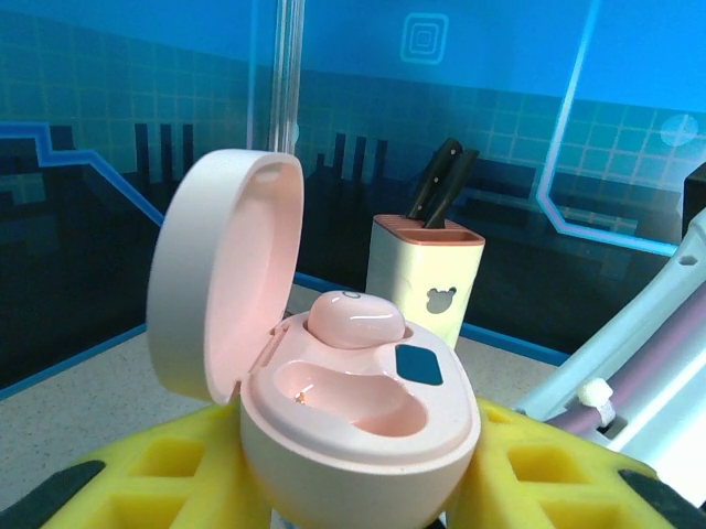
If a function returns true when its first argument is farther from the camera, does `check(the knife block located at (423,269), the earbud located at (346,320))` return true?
yes
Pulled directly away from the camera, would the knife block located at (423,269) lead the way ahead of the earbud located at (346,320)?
yes
